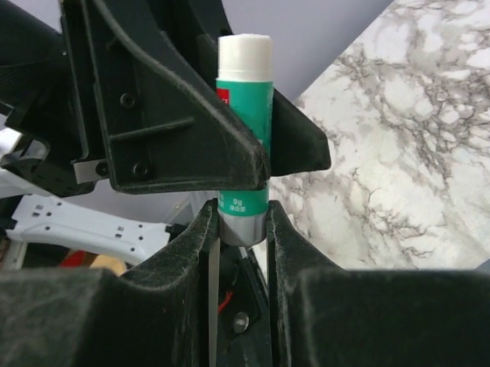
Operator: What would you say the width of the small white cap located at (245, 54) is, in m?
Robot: 0.017 m
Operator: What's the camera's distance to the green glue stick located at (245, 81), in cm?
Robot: 10.9 cm
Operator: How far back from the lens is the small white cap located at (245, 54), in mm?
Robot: 108 mm
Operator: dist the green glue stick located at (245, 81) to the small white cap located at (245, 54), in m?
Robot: 0.008 m
